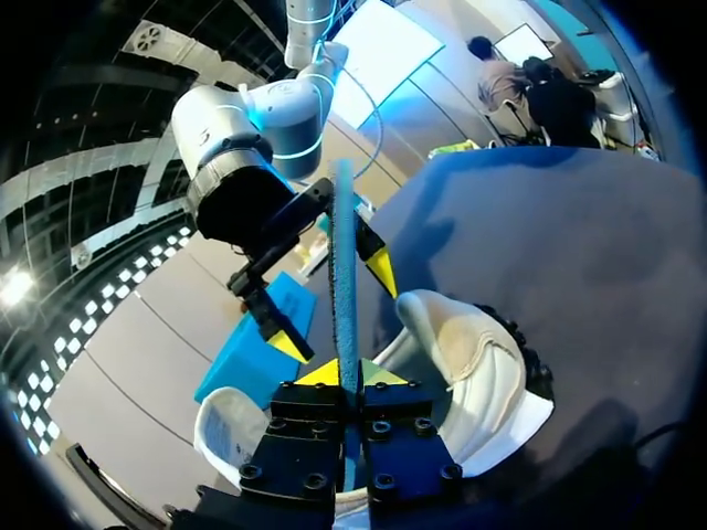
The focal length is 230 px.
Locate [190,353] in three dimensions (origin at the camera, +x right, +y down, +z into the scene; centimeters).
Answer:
(-145.0, 75.1, 164.3)

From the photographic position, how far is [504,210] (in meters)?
0.270

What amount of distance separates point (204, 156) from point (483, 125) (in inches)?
81.74

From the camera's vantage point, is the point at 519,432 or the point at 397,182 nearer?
the point at 519,432

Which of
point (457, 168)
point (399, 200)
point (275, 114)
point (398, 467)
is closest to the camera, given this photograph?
point (398, 467)

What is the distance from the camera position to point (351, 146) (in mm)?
1959

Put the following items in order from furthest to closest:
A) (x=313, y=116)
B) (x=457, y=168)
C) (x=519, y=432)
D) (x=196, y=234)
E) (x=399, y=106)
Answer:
(x=196, y=234), (x=399, y=106), (x=457, y=168), (x=313, y=116), (x=519, y=432)

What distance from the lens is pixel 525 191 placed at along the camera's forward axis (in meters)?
0.250

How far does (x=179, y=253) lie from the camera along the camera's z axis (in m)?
2.032

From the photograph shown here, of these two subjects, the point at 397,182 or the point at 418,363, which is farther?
the point at 397,182

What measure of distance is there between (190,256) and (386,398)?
2.707 m

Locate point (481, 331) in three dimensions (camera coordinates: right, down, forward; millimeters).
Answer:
(51, 24, 80)

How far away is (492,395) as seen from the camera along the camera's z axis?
0.235 ft

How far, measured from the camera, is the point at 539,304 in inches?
5.93

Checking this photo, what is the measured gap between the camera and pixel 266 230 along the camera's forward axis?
184 mm

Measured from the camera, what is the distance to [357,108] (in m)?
1.542

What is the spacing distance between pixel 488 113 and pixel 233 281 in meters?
2.009

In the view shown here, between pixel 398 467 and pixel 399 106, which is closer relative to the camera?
pixel 398 467

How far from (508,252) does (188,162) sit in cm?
36.3

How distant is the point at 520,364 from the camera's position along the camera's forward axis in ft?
0.280

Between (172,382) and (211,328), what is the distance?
0.695 metres

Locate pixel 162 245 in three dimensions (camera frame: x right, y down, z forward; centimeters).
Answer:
(-481.4, -63.3, 451.5)

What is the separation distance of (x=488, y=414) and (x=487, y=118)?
206.9 cm
